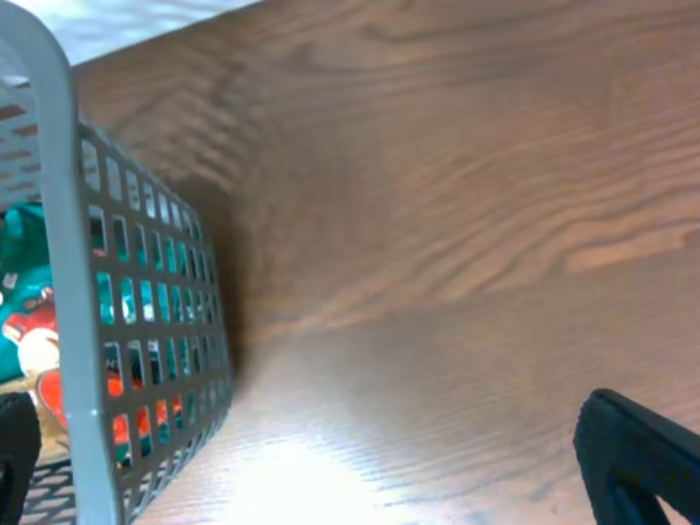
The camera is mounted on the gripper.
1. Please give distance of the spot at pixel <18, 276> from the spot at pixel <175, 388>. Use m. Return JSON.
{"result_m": 0.202}
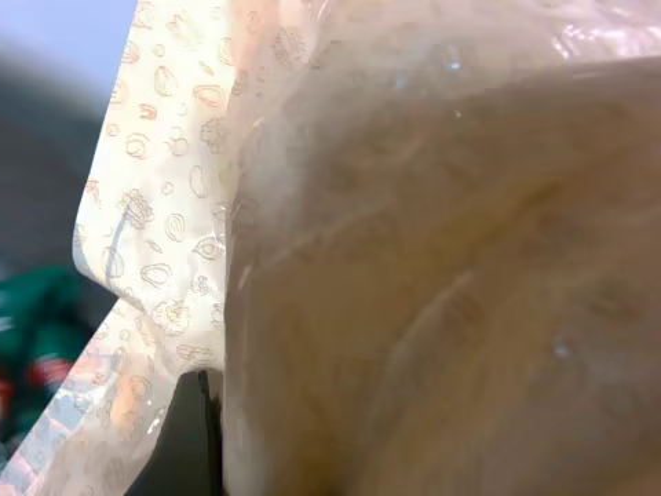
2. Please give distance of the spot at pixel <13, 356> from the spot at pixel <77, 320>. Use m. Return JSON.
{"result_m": 0.071}
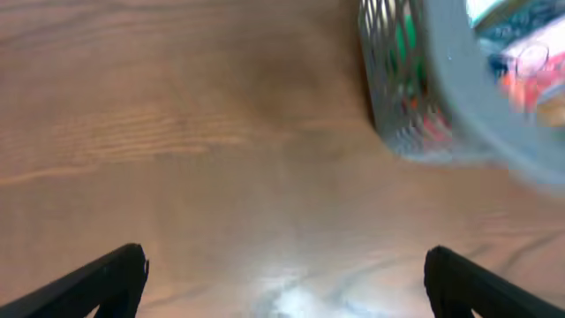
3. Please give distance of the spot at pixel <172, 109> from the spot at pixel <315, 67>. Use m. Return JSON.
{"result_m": 0.212}
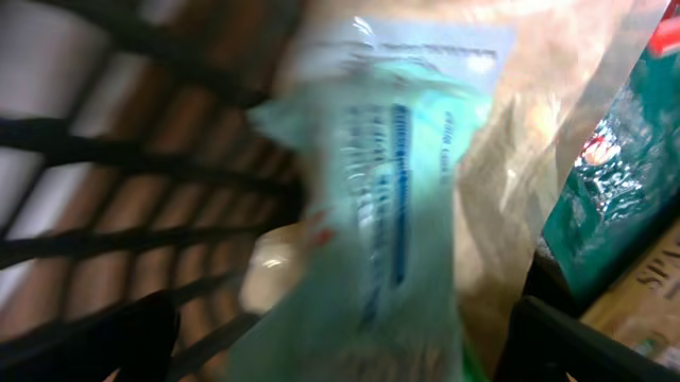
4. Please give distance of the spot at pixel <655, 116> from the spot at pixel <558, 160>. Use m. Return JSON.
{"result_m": 0.034}
